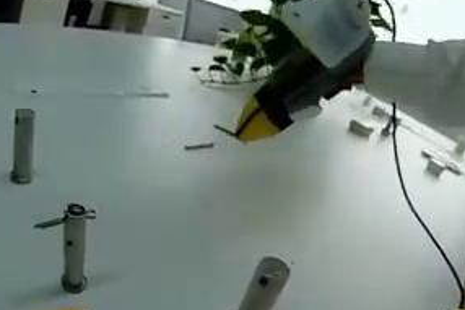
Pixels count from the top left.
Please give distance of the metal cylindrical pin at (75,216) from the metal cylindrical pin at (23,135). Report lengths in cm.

13.2 cm.

